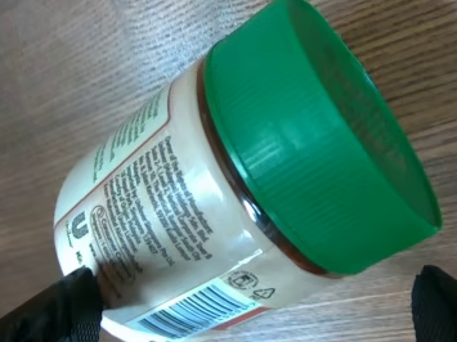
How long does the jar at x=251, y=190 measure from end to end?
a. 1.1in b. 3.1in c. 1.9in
b.
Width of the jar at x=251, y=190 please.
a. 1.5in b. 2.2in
b.
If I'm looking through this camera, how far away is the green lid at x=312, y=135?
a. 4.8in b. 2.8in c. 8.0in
b.
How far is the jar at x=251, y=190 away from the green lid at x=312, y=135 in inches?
0.6in.
